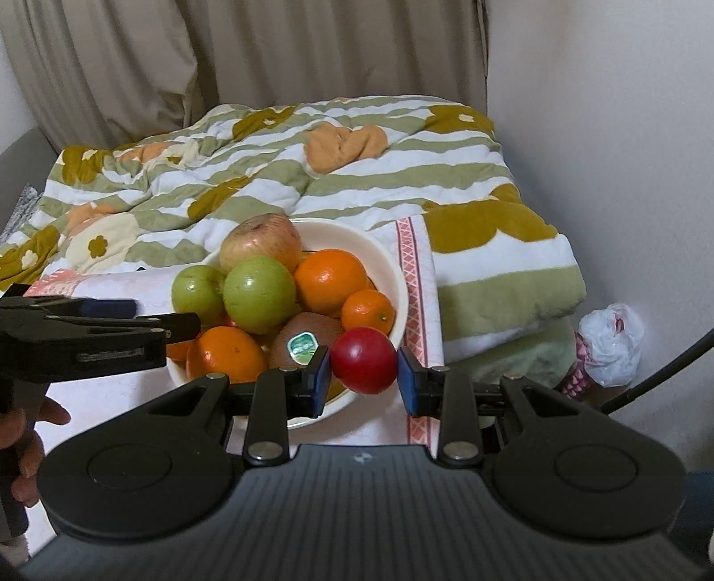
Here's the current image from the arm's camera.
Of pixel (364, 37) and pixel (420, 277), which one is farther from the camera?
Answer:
pixel (364, 37)
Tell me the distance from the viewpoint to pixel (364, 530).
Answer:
1.5 inches
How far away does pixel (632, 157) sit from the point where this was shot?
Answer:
16.7 inches
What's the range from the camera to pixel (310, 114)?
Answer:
39.3 inches
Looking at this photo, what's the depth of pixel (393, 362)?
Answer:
5.3 inches
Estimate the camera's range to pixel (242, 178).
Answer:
31.2 inches
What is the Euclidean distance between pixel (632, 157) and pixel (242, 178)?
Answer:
34.4 inches
